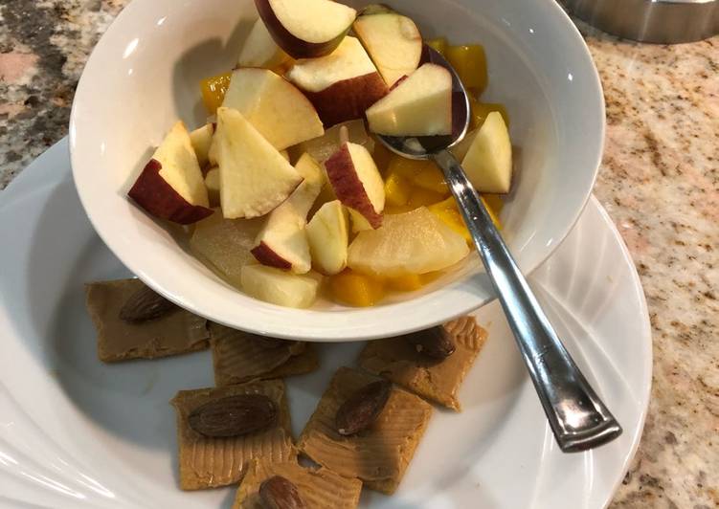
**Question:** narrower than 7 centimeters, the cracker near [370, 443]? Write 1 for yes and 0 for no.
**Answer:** 1

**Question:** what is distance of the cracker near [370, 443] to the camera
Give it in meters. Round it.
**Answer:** about 0.32 meters

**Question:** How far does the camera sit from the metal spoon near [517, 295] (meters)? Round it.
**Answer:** about 0.30 meters

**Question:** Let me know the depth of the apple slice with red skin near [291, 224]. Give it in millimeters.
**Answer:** about 328 millimeters

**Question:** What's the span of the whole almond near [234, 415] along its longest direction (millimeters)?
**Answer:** about 27 millimeters

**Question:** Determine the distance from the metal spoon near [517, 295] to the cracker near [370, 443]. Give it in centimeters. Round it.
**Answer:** about 7 centimeters

